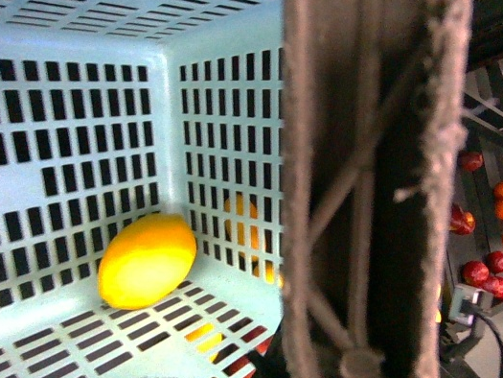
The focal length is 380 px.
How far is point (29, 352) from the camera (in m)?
0.262
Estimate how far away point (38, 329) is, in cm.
27.9
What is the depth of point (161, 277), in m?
0.298
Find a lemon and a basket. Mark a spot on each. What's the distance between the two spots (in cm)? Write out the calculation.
Lemon: pixel (146, 260), depth ≈ 29.0 cm
Basket: pixel (72, 345), depth ≈ 26.8 cm
Gap across the image ≈ 7.2 cm
Depth gap = 29.0 - 26.8 = 2.2 cm
Straight-line distance = √(gap across the image² + depth gap²) = √(7.2² + 2.2²) = 7.5 cm
